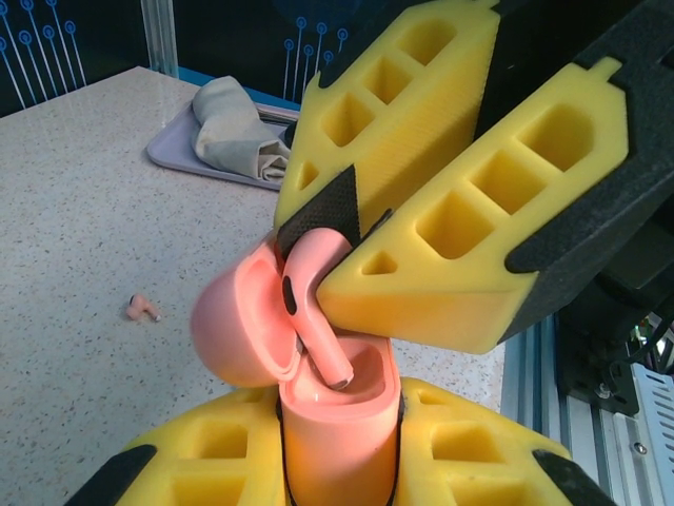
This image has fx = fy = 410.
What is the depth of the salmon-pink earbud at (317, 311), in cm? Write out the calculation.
Actual size ≈ 2.8 cm
Endpoints: (316, 229), (318, 370)
Size in the image = sqrt((318 - 316)^2 + (370 - 229)^2) = 141 px
Distance = focal length * actual size / size in the image = 410 * 2.8 / 141 = 8.1 cm
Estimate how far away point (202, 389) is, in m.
0.33
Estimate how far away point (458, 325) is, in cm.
7.5
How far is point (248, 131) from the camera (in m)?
0.59
